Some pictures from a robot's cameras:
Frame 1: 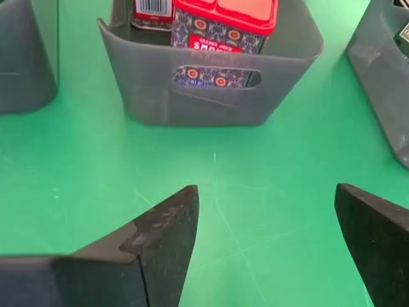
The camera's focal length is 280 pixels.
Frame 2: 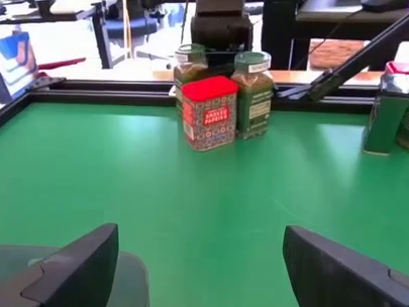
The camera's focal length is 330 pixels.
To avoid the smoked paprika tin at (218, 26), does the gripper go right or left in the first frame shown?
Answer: right
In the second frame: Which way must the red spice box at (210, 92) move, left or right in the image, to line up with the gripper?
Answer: left
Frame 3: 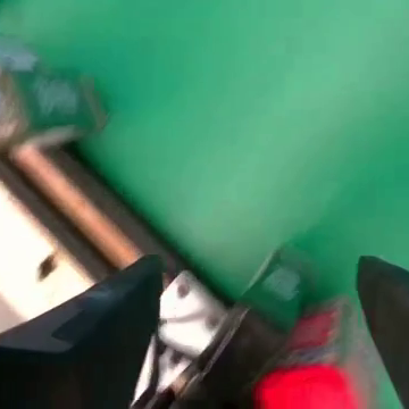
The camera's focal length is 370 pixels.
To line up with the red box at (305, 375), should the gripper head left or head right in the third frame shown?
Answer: right
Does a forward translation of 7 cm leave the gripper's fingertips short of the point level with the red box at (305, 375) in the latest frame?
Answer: no
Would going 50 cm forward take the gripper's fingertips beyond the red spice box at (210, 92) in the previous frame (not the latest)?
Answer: yes
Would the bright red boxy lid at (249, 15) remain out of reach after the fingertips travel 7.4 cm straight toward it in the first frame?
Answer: yes
